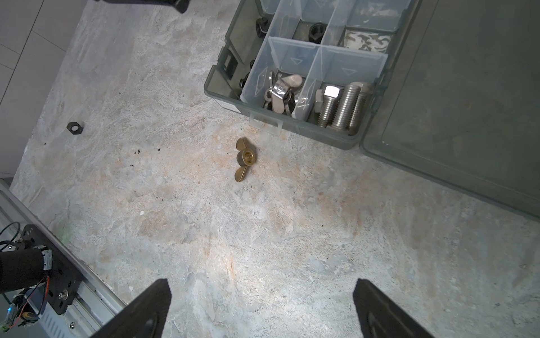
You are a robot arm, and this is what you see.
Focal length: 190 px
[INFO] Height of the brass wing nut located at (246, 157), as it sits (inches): 0.9
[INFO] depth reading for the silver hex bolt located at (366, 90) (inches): 7.7
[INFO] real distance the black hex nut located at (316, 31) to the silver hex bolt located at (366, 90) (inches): 4.7
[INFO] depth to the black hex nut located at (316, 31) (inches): 9.9
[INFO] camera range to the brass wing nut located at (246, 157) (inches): 10.1
